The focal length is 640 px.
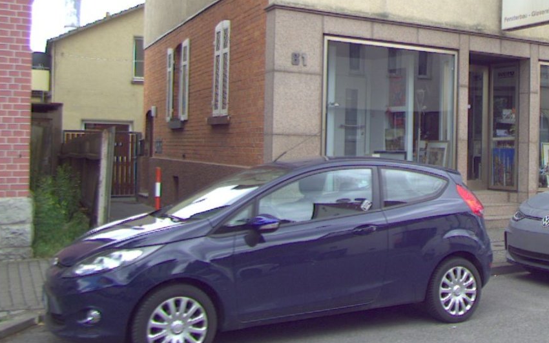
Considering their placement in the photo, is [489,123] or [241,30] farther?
[489,123]

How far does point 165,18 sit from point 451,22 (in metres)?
7.66

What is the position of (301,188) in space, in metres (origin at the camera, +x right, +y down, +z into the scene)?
(0.29, 0.16, 6.28)

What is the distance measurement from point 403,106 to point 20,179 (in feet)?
19.9

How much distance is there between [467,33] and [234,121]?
4.23m

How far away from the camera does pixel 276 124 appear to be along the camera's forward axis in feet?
30.7

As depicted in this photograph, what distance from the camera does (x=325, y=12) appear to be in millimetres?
9522

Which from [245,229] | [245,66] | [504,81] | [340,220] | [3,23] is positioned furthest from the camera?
[504,81]

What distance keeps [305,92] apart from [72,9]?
41.4m

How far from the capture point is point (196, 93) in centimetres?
1310

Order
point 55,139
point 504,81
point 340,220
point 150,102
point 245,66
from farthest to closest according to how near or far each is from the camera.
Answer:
1. point 55,139
2. point 150,102
3. point 504,81
4. point 245,66
5. point 340,220

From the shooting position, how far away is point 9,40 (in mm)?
8072

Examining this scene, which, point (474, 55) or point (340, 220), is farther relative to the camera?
point (474, 55)

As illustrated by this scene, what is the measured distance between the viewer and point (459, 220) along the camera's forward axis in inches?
223

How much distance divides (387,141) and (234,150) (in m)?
2.73

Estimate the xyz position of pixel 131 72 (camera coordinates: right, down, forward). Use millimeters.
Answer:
(-5307, -3647, 25096)

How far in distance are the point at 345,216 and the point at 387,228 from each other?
0.40m

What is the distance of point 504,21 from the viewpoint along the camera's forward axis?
10513 millimetres

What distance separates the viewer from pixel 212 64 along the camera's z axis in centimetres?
1206

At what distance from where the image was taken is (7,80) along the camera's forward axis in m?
8.10

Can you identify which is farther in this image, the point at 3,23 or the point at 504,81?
the point at 504,81

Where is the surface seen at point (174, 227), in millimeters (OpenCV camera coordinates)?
(-700, 382, 4781)

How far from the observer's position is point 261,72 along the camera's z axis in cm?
973
